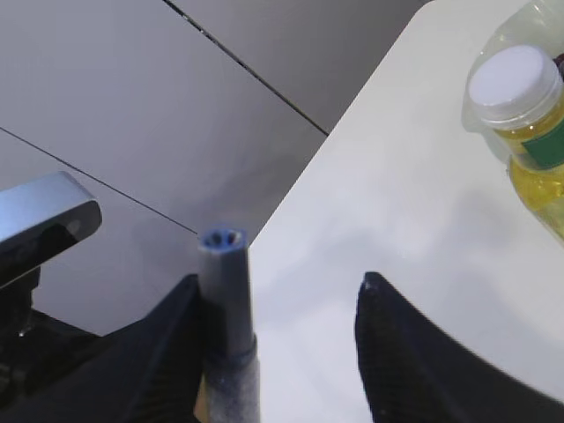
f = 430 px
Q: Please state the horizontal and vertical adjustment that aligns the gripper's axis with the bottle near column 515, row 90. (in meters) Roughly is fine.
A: Go 0.12 m right and 0.03 m up.
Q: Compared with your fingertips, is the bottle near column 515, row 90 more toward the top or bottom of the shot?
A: The bottle near column 515, row 90 is closer to the top edge than the fingertips.
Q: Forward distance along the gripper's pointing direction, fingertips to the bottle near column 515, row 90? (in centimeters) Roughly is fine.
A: Still 11 cm.
